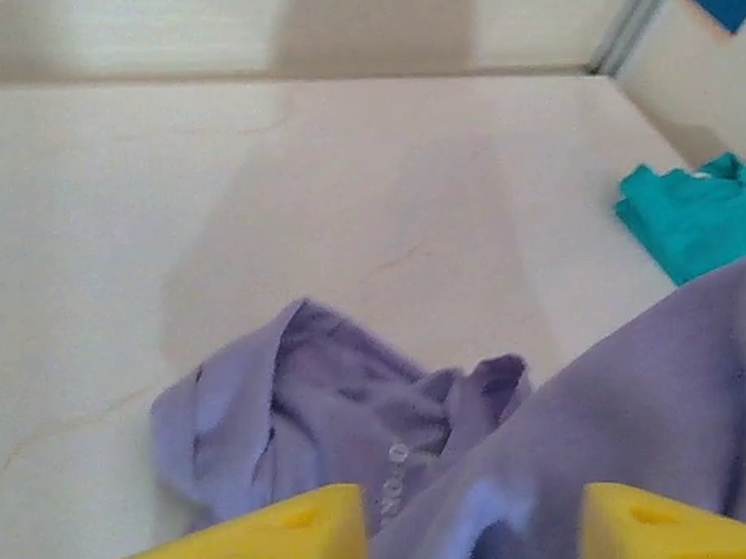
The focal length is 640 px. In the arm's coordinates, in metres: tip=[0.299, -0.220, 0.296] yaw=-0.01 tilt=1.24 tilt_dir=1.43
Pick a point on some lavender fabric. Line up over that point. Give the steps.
Lavender fabric: at (305, 404)
Spot straight below the gripper: below the picture
Gap right in the picture ≈ -0.010 m
Gap up in the picture ≈ 0.142 m
Picture right, in the arm's axes = (cos(yaw), sin(yaw)) = (cos(-0.01), sin(-0.01)) = (1.000, -0.010)
Picture up, in the arm's axes = (-sin(yaw), cos(yaw)) = (0.010, 1.000)
Move = gap right × picture right + gap up × picture up = -0.010 × (1.000, -0.010) + 0.142 × (0.010, 1.000) = (-0.009, 0.142) m
New position = tip + move = (0.299, -0.220) + (-0.009, 0.142) = (0.290, -0.078) m
Length of the move = √((-0.009)² + 0.142²) = 0.142 m
Already lined up (within 0.02 m)? 0.142 ≥ 0.02, so no
